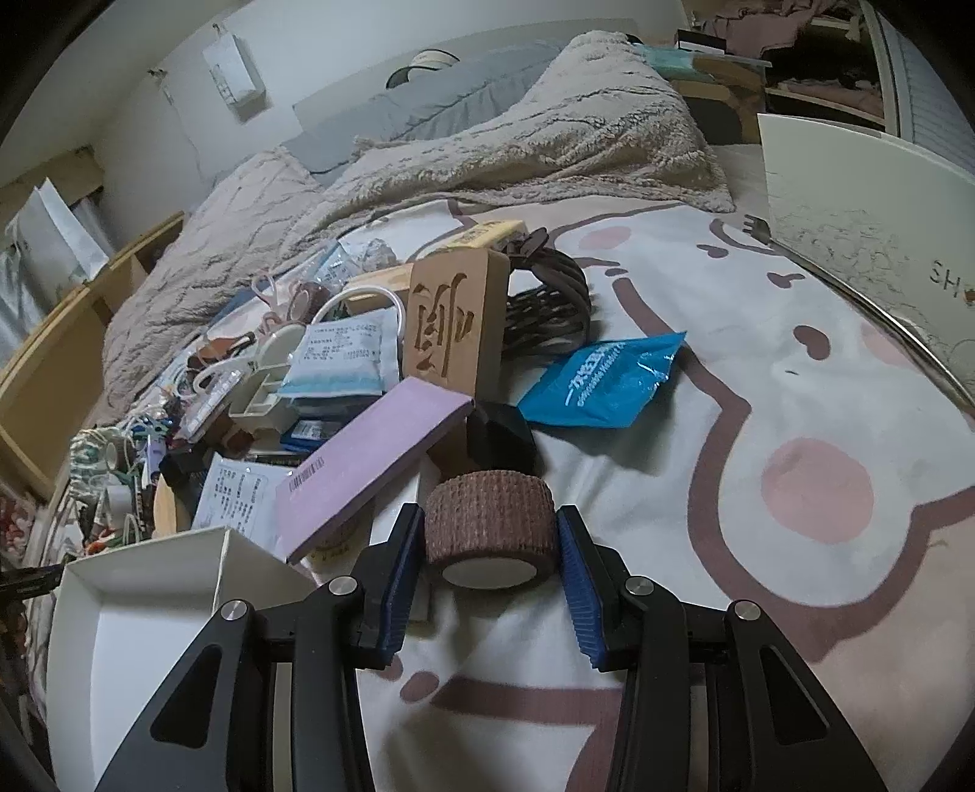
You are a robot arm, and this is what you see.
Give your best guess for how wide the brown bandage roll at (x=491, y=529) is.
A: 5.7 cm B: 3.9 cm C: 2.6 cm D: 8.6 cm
B
